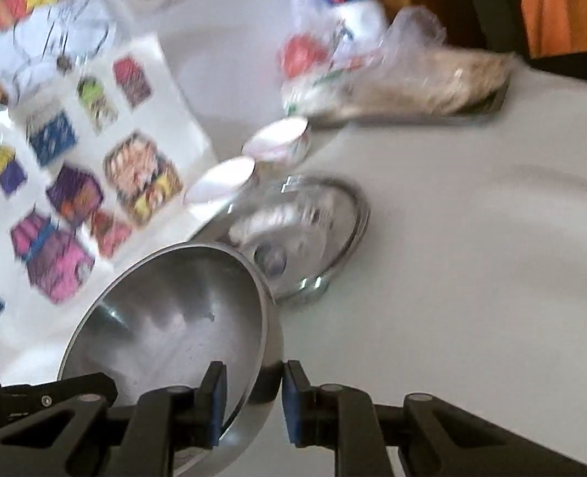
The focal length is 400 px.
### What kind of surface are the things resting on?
A plain, pale tabletop

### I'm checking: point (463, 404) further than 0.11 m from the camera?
yes

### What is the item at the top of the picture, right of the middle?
It is a tray holding something light brown wrapped in clear plastic.

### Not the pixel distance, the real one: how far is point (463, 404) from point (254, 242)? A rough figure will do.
about 0.23 m

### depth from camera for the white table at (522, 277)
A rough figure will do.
about 0.24 m

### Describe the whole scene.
A black gripper is at the bottom of the view, next to a shiny metal bowl tilted on its side. Behind it are a round metal piece, two small white cups or bowls, and some plastic-wrapped items. A white sheet with colorful printed pictures is on the left.

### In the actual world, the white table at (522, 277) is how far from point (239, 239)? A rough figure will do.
about 0.24 m

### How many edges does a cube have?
A cube has twelve edges.

